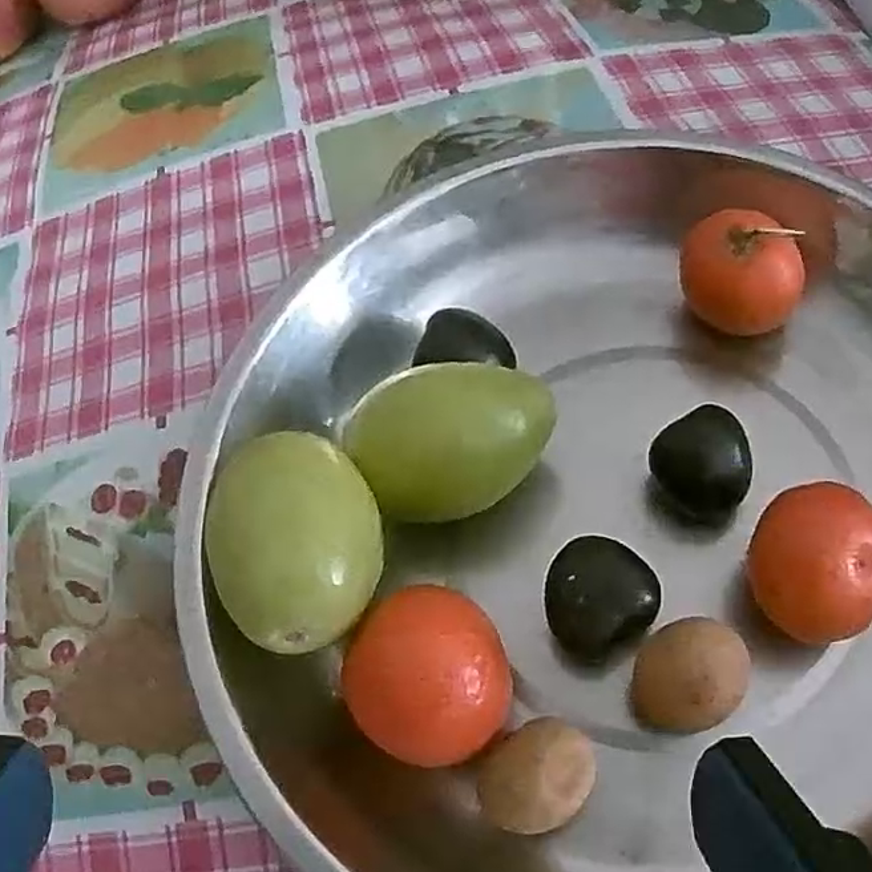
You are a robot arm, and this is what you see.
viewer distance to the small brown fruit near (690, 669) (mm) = 161
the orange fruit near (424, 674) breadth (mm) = 34
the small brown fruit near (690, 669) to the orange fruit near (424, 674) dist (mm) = 57
